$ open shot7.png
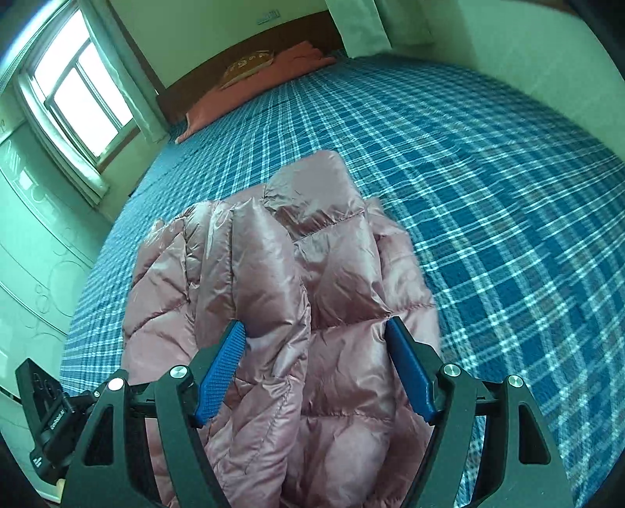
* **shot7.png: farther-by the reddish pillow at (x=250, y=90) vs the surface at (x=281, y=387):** 877 millimeters
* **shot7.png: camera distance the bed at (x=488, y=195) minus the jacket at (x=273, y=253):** 83 millimeters
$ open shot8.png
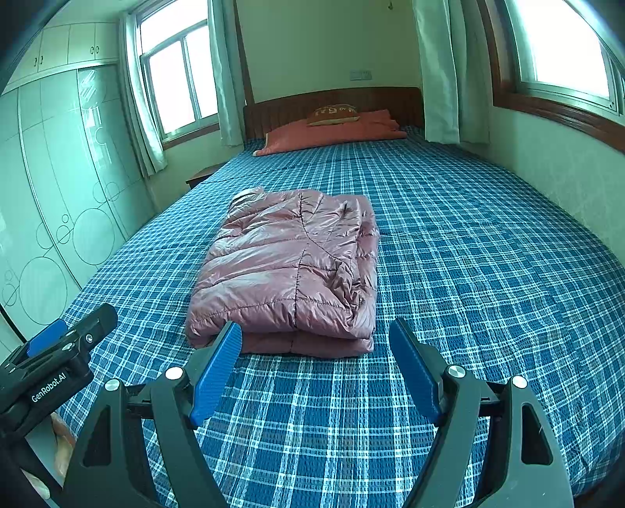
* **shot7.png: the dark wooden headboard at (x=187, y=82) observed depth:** 1147 millimeters
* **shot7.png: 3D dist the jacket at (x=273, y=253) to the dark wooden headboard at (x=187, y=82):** 1844 millimeters
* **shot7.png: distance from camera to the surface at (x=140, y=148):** 1434 millimeters
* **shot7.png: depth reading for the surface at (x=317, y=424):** 99 millimeters
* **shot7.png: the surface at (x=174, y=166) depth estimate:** 762 millimeters
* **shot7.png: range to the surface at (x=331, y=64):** 927 millimeters
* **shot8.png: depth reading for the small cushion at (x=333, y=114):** 1361 millimeters
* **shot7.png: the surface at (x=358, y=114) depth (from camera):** 400 millimeters
